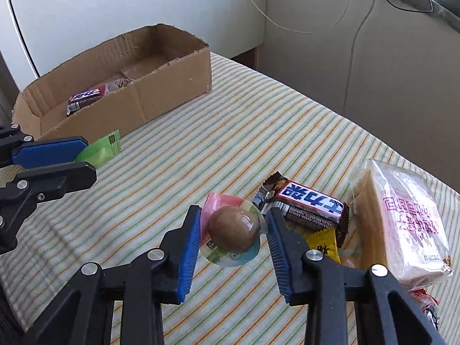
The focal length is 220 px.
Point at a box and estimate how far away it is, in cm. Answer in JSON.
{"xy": [148, 57], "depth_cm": 34.4}
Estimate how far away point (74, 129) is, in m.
0.18
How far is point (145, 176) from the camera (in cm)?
20.3
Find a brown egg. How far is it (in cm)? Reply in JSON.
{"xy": [233, 227], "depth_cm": 11.4}
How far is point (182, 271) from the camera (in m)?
0.07
